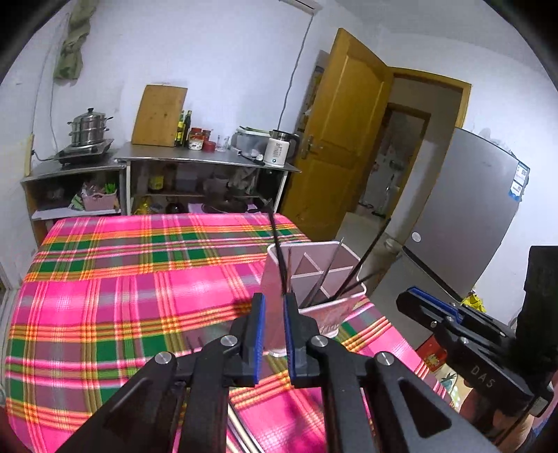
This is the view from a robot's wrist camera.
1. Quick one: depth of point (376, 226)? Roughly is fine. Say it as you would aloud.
three hundred twenty-one centimetres
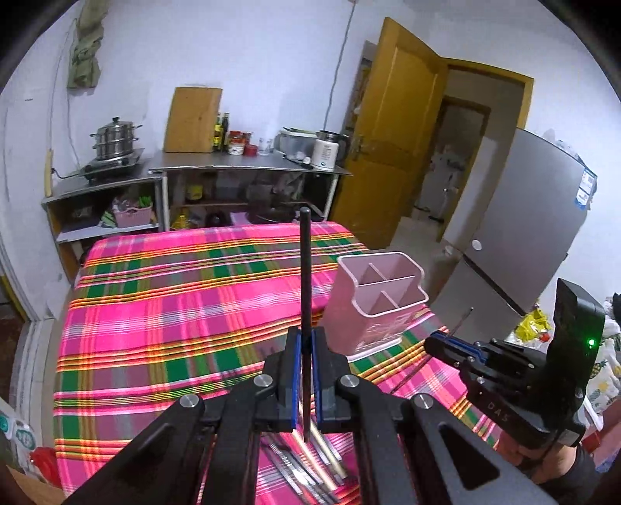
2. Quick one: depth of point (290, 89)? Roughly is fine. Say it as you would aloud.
one hundred twenty-eight centimetres
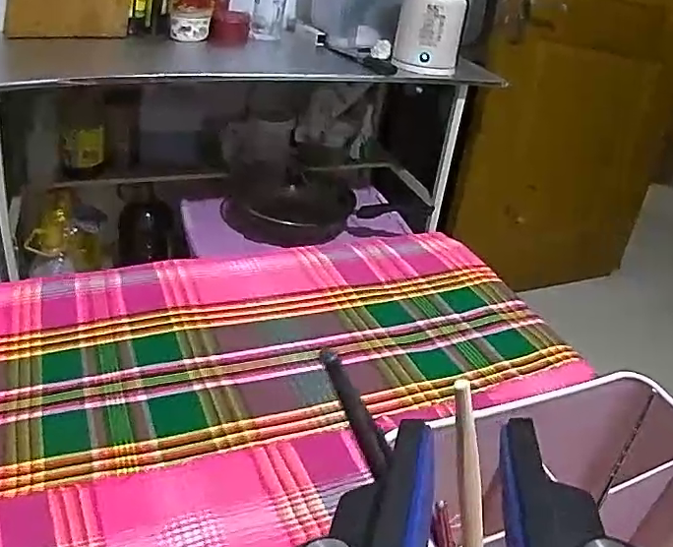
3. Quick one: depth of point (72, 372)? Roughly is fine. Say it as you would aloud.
forty-two centimetres
